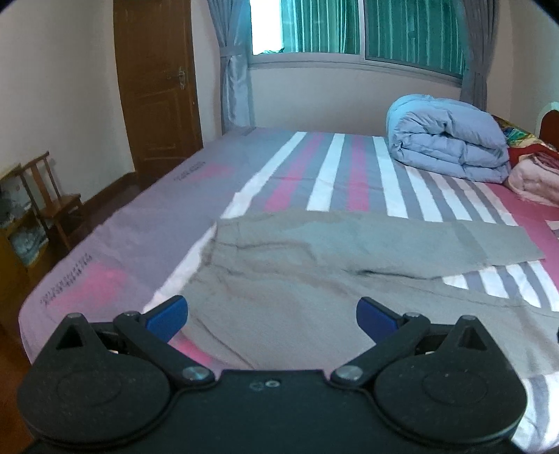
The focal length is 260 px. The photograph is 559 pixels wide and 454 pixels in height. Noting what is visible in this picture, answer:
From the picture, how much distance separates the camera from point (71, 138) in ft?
4.67

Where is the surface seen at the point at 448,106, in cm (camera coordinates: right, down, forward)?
(71.2, -52.0, 75.0)

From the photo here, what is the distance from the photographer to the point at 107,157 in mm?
1822

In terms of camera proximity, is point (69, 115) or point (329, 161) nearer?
point (329, 161)

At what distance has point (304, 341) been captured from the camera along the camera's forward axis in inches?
13.16

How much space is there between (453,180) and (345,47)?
4.307 feet

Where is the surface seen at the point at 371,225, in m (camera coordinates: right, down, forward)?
(0.234, -0.025, 0.564)

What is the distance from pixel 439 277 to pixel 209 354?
1.412 ft

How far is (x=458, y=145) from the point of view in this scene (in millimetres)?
775

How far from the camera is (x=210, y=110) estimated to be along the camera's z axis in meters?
1.76

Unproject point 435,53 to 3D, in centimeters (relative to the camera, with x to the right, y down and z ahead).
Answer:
(119.9, -132.3, 121.7)

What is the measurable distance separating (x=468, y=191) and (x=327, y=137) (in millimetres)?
771

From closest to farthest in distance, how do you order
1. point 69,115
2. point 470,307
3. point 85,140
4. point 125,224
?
point 470,307
point 125,224
point 69,115
point 85,140

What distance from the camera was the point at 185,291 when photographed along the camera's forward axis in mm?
412

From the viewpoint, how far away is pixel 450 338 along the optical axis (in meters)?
0.07

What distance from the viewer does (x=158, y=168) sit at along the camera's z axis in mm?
2082

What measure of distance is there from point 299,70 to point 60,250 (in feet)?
6.79

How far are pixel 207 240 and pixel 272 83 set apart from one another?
1.52 metres

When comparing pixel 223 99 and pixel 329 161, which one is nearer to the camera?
pixel 329 161

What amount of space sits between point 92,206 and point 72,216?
8.89 inches

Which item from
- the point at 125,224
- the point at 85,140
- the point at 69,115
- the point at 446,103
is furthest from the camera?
the point at 85,140

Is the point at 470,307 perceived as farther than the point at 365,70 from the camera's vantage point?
No

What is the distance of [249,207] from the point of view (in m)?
0.66
